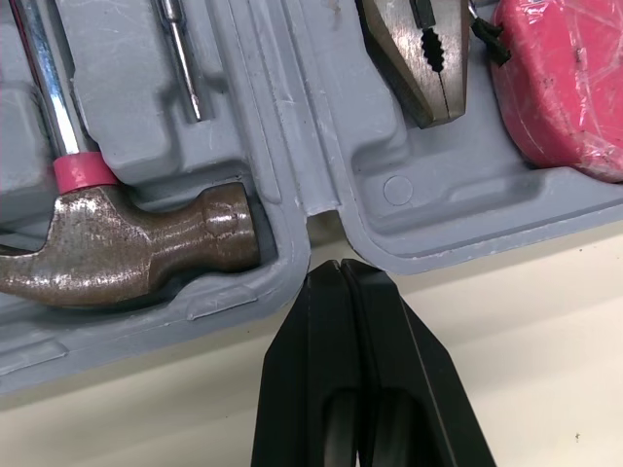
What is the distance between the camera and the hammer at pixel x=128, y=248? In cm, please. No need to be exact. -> Looks like 9cm.
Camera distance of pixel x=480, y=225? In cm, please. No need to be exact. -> I'd estimate 9cm.
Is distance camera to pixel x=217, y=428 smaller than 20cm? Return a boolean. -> true
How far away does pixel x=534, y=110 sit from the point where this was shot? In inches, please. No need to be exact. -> About 4in from the camera.
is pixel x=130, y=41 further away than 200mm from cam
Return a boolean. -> false
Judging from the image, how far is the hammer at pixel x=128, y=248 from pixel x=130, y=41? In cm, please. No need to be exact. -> Estimated: 5cm.
